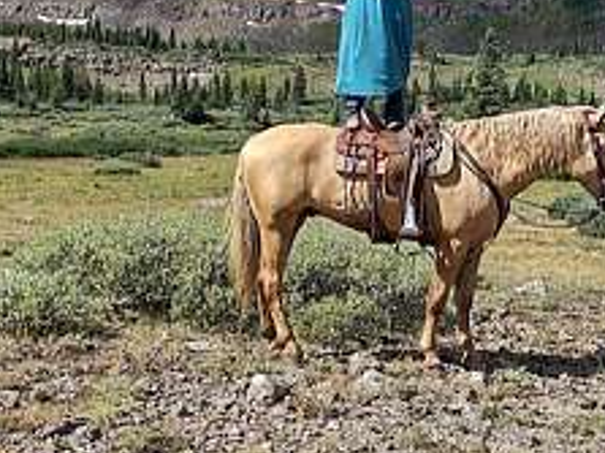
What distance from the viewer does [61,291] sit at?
11030 mm

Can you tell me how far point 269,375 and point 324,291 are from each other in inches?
132

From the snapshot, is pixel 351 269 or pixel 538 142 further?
pixel 351 269

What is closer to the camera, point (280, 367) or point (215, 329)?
point (280, 367)

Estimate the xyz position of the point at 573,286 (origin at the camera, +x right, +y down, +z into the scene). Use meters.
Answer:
(4.01, 0.89, 15.39)

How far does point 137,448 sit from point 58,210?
21.0m

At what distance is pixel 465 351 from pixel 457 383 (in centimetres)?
79

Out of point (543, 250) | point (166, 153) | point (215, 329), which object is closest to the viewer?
point (215, 329)

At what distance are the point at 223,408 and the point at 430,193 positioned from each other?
8.70 feet

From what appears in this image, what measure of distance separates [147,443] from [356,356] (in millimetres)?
2854

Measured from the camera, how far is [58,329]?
10.6m

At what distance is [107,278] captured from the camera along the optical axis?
38.5 ft

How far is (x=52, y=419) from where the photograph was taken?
7.71 meters

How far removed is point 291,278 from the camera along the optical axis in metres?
12.1

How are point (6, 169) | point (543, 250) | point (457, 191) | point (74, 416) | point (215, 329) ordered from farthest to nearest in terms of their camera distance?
point (6, 169) > point (543, 250) > point (215, 329) > point (457, 191) > point (74, 416)

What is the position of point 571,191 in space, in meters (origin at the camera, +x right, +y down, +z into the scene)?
(8.25, -1.07, 31.92)

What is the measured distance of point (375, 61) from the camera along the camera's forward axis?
946 centimetres

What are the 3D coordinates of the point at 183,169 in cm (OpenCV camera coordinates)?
(-510, -249, 4659)

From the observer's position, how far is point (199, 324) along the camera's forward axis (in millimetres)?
11099

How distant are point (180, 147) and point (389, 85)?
5450 cm

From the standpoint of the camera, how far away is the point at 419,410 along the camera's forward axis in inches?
318

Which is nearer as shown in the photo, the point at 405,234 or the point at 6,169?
the point at 405,234

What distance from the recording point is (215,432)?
749 cm
